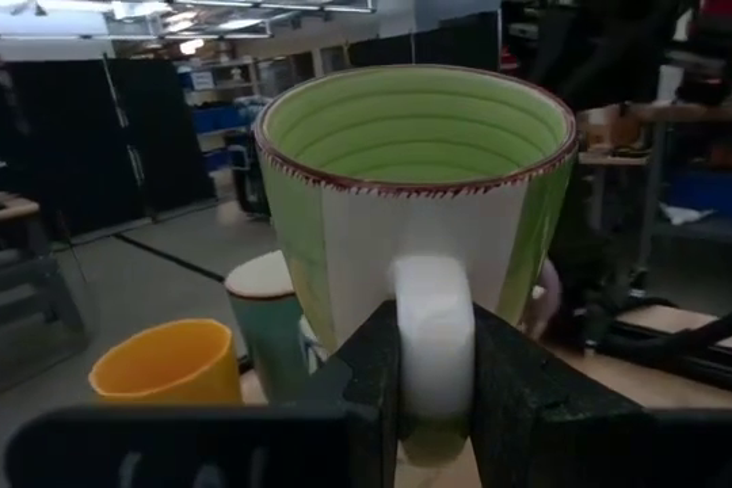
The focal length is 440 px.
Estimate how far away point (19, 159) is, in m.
3.732
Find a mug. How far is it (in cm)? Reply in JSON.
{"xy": [416, 153], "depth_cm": 16.8}
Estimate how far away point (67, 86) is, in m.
3.933
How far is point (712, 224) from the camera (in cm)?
233.9
